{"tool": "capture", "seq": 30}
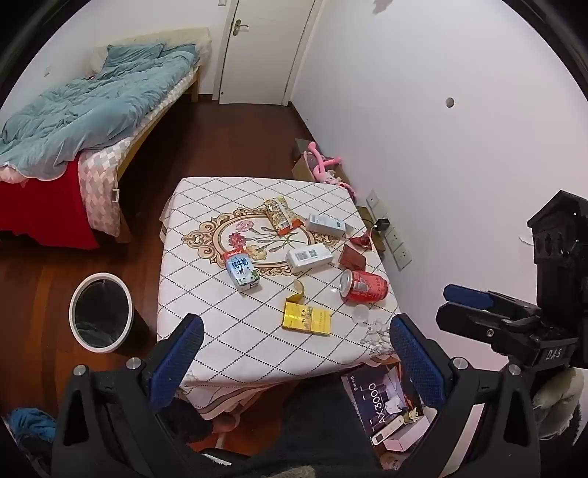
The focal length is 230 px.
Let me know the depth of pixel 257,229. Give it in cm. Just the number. 57.4
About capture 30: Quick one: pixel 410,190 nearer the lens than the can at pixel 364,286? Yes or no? no
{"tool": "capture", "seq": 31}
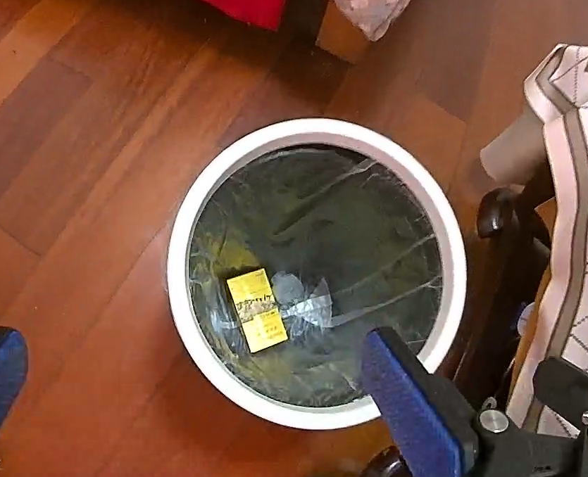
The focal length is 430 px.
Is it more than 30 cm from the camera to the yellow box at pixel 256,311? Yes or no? yes
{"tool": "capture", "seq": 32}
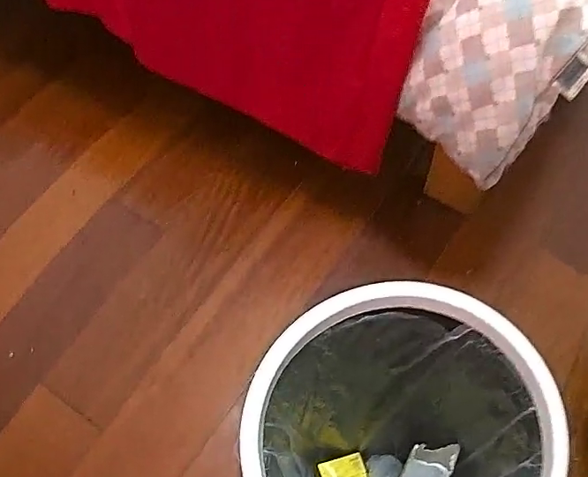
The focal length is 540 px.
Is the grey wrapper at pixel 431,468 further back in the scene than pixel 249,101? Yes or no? no
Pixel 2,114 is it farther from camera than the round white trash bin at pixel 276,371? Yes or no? yes
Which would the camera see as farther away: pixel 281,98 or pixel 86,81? pixel 86,81
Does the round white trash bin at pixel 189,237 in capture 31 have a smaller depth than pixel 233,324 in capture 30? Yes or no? yes
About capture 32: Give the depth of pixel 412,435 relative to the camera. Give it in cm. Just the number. 55.4
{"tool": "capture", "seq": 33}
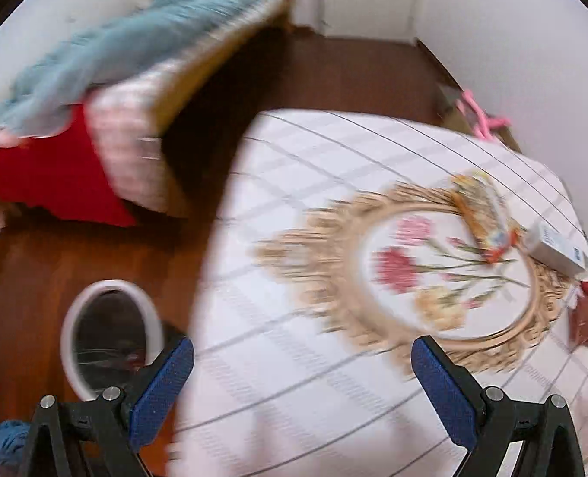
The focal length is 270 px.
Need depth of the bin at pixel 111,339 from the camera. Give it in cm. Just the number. 48.3
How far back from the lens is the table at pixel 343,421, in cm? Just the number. 17.3
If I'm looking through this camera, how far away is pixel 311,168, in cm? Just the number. 31.0
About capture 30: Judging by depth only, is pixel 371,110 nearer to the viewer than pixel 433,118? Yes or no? no
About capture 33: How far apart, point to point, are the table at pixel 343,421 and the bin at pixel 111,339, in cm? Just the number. 57.0
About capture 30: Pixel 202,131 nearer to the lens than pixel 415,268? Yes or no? no
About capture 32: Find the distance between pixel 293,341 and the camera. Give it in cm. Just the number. 40.0
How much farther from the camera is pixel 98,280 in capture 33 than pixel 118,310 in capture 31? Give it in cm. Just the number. 17.9
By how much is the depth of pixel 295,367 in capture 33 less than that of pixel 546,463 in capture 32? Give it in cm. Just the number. 16.0
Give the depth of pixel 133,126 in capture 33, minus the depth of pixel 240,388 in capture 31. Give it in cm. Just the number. 15.8
